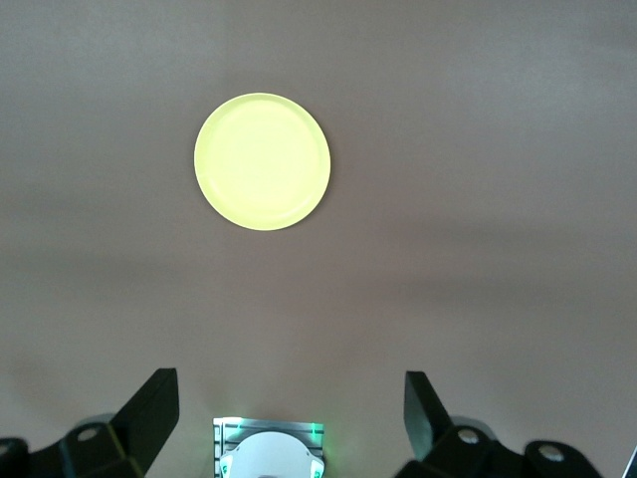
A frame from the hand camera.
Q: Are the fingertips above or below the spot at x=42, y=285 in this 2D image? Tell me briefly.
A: In the 2D image, the fingertips are below the spot at x=42, y=285.
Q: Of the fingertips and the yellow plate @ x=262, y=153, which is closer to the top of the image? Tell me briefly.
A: The yellow plate @ x=262, y=153 is nearer the top of the image than the fingertips.
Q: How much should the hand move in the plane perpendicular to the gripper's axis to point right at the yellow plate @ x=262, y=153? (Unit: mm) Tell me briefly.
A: Roughly 67mm to the left and 136mm up.
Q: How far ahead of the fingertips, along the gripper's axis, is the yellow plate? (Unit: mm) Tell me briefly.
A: Close to 388mm.
